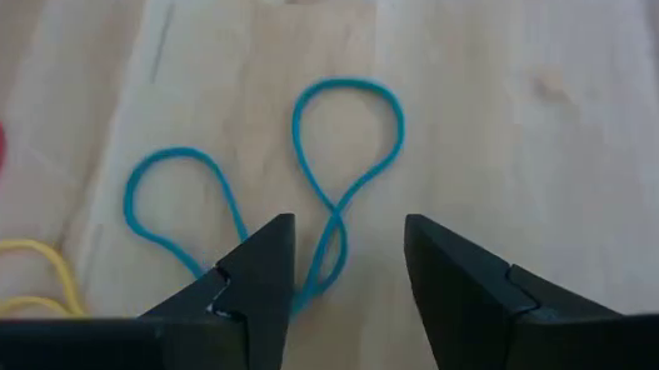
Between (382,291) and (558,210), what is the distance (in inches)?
2.17

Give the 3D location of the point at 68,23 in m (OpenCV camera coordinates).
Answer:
(-0.102, -0.063, 0.154)

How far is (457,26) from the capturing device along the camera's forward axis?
0.14 meters

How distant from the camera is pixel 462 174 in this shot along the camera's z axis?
0.12m

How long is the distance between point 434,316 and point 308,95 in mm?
79

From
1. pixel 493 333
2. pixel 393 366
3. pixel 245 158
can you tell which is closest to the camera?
pixel 493 333

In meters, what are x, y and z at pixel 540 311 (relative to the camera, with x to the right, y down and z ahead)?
(0.032, 0.019, 0.063)

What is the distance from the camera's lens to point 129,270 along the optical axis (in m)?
0.12

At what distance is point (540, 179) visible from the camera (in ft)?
0.39

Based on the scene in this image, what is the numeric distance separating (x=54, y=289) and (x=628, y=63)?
192 mm

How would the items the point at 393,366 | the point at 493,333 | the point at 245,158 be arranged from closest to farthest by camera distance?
1. the point at 493,333
2. the point at 393,366
3. the point at 245,158

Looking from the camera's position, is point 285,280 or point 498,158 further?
point 498,158

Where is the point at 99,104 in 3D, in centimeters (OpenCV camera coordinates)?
(-8.2, -2.9, 14.2)

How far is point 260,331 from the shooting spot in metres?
0.07

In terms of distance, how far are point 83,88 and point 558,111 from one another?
161mm

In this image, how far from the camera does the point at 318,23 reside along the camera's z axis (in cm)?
14.2

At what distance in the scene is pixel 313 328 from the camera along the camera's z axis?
115mm

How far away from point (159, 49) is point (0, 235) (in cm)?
8.2

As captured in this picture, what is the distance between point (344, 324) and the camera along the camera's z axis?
0.11 metres

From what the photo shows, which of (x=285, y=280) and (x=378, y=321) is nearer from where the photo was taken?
(x=285, y=280)

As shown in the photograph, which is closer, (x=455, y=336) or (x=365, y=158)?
(x=455, y=336)

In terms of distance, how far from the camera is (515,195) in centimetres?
11.9

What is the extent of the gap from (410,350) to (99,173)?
11.2cm
